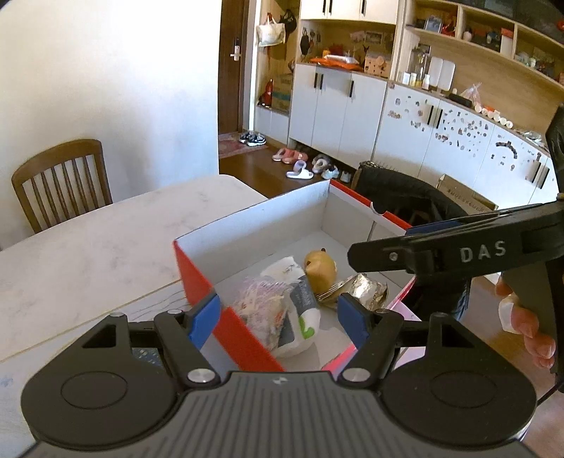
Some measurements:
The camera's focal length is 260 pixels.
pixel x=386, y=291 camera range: 33.2 centimetres
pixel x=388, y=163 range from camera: 184.1 centimetres
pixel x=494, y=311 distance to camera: 126.5 centimetres
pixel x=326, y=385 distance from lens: 5.6 centimetres
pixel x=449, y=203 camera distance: 56.5 centimetres
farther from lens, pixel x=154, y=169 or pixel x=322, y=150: Pixel x=322, y=150
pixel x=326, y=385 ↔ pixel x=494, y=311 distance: 193.2 centimetres
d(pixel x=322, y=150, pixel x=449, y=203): 190.4 centimetres
